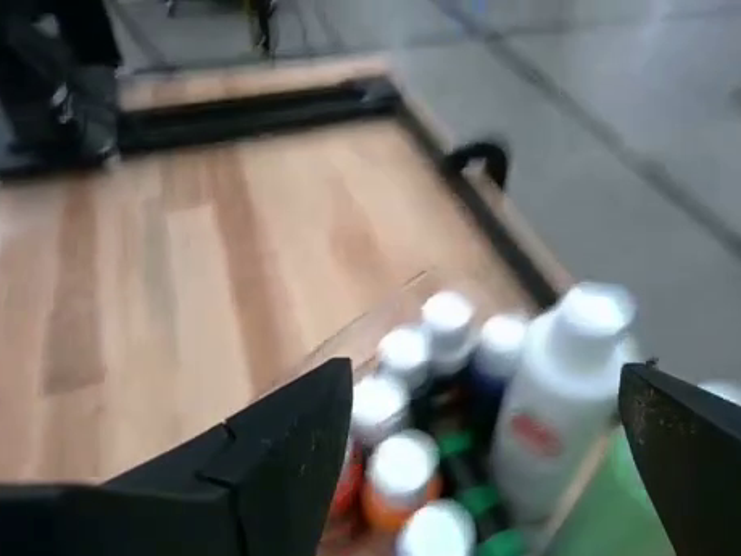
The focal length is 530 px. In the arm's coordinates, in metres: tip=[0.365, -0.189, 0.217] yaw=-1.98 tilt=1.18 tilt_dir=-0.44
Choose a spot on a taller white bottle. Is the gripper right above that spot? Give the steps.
Taller white bottle: pixel (562, 389)
Spot straight below the gripper: below the picture
Gap right in the picture: about 0.046 m
Gap up in the picture: about 0.067 m
Picture right, in the arm's axes = (cos(yaw), sin(yaw)) = (cos(-1.98), sin(-1.98)) = (-0.398, -0.917)
Picture up, in the arm's axes = (-sin(yaw), cos(yaw)) = (0.917, -0.398)
Move = gap right * picture right + gap up * picture up = 0.046 * (-0.398, -0.917) + 0.067 * (0.917, -0.398) = (0.043, -0.069) m
New position = tip + move = (0.365, -0.189) + (0.043, -0.069) = (0.408, -0.258) m
Distance to move = sqrt(0.043^2 + (-0.069)^2) = 0.081 m
Lined up (within 0.02 m)? 0.081 >= 0.02, so no
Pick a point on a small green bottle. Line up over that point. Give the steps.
Small green bottle: pixel (609, 545)
Spot straight below the gripper: below the picture
Gap right in the picture: about 0.070 m
Gap up in the picture: about 0.022 m
Picture right, in the arm's axes = (cos(yaw), sin(yaw)) = (cos(-1.98), sin(-1.98)) = (-0.398, -0.917)
Picture up, in the arm's axes = (-sin(yaw), cos(yaw)) = (0.917, -0.398)
Move = gap right * picture right + gap up * picture up = 0.070 * (-0.398, -0.917) + 0.022 * (0.917, -0.398) = (-0.008, -0.073) m
New position = tip + move = (0.365, -0.189) + (-0.008, -0.073) = (0.357, -0.262) m
Distance to move = sqrt((-0.008)^2 + (-0.073)^2) = 0.073 m
Already lined up (within 0.02 m)? 0.073 >= 0.02, so no
